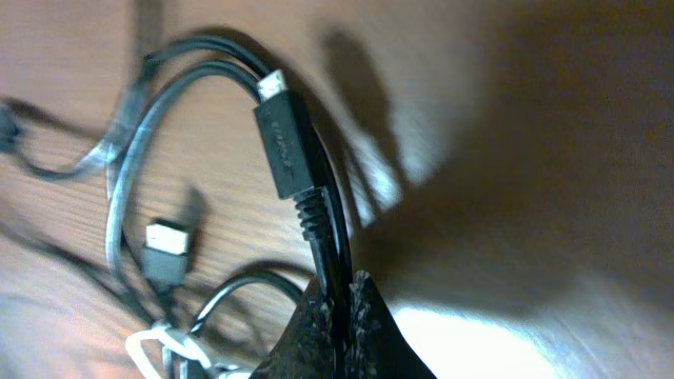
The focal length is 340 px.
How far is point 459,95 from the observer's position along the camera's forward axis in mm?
76

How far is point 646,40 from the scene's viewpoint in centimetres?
6.0

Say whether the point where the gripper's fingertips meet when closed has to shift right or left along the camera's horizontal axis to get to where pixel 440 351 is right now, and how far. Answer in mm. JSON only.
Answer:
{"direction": "right", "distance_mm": 30}

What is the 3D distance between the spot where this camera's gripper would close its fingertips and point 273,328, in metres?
0.041

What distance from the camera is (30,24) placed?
143 mm

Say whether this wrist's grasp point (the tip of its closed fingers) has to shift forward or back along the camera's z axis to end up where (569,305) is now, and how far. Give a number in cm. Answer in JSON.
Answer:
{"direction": "back", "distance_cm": 1.7}

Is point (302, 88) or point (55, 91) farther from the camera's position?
point (55, 91)

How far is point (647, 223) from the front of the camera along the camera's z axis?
67 millimetres

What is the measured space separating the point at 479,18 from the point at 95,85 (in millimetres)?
141

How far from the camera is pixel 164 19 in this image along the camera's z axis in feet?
0.357

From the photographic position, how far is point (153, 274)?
14.3 centimetres

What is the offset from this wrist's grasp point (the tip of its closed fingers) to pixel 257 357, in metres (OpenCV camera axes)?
(-0.030, 0.032, 0.039)

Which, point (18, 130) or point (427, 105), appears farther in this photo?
point (18, 130)

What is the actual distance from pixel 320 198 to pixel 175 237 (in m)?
0.079

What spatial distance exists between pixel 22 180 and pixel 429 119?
0.221 m

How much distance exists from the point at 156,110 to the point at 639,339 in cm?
14.8

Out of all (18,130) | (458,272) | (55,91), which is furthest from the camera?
(18,130)

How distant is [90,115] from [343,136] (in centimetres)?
11.7

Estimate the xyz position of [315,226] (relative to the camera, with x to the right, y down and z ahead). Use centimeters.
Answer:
(-0.4, 0.9, 8.3)

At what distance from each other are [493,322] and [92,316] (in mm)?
211

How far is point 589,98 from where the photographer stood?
6.6cm

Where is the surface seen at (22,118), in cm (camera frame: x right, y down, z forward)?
(-15.4, -3.4, 16.8)

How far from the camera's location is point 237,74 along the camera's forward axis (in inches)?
3.83

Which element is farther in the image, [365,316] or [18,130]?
[18,130]

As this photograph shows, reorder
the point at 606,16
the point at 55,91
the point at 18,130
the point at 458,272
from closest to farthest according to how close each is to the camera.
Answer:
the point at 606,16 → the point at 458,272 → the point at 55,91 → the point at 18,130

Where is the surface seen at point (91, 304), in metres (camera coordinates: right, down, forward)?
(-0.135, 0.065, 0.189)

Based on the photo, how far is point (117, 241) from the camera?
15.4 centimetres
